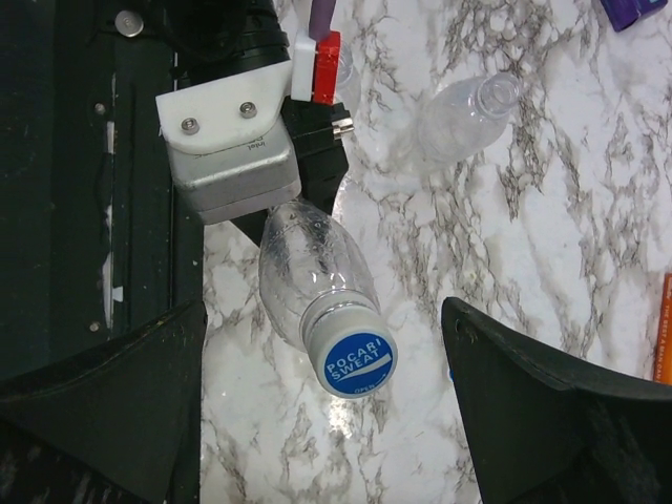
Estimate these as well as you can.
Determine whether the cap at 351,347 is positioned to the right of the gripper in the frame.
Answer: yes
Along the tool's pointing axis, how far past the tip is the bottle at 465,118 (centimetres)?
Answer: 21.4 centimetres
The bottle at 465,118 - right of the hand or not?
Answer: yes
